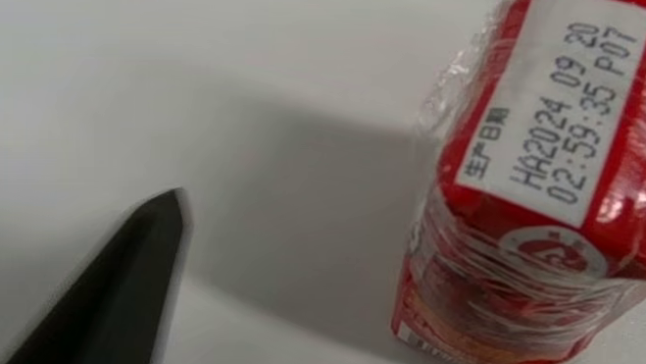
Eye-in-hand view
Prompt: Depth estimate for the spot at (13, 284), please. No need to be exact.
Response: The spot at (13, 284) has a depth from the camera of 16 cm.

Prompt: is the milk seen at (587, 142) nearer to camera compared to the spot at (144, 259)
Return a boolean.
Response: True

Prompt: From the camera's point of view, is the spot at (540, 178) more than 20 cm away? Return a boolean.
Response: False

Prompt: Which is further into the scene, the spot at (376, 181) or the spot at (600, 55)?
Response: For the spot at (376, 181) versus the spot at (600, 55), the deeper object is the spot at (376, 181).

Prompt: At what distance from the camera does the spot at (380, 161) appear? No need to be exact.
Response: From where the picture was taken, the spot at (380, 161) is about 17 cm away.

